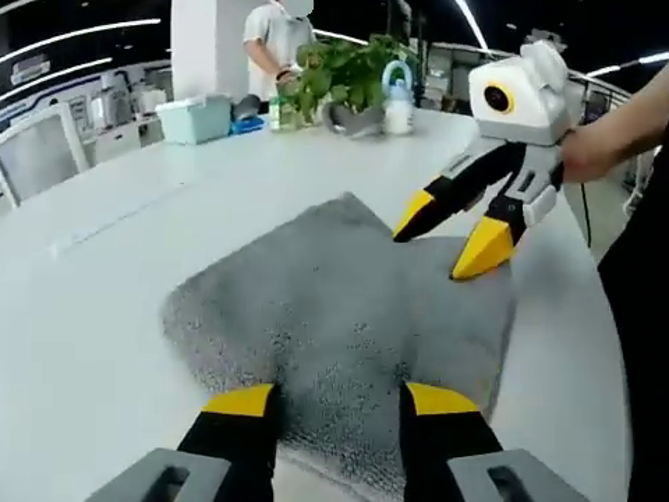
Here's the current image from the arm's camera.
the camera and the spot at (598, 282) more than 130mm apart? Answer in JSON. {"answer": true}
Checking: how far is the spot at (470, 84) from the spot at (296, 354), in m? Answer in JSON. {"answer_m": 0.23}
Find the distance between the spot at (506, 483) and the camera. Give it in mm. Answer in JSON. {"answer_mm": 43}
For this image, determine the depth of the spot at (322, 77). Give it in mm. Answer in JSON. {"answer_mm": 676}
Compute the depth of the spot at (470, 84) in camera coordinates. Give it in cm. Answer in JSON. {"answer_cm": 19}
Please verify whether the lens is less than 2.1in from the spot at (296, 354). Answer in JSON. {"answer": false}
